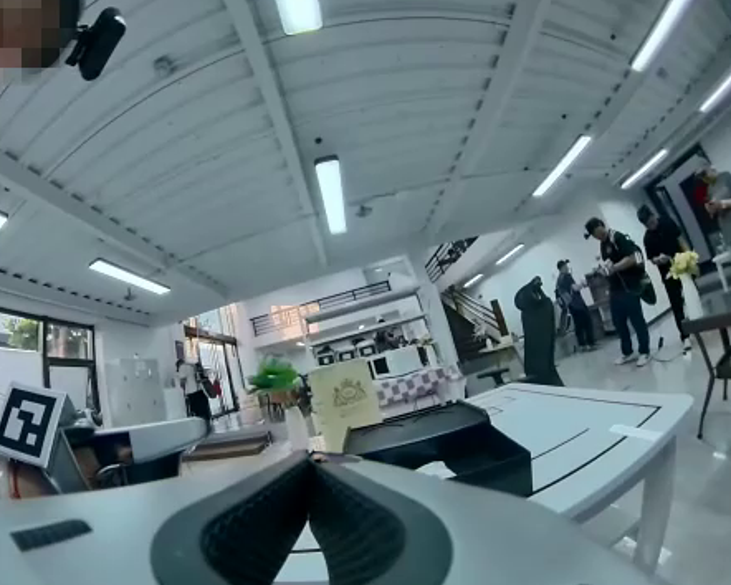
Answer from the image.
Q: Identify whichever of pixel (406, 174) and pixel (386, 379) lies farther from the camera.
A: Pixel (406, 174)
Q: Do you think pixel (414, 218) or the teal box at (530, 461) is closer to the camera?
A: Teal box not visible
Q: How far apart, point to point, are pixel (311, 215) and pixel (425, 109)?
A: Roughly 1.59m
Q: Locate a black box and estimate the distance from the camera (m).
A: (449, 443), 0.36m
